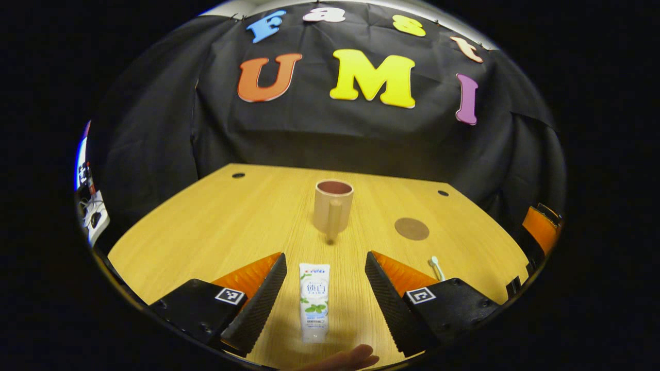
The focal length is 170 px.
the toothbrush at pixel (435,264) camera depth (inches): 8.6
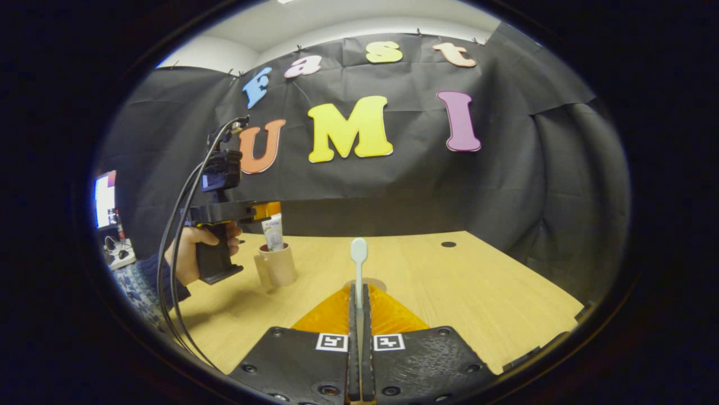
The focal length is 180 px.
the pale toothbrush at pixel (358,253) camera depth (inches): 6.2
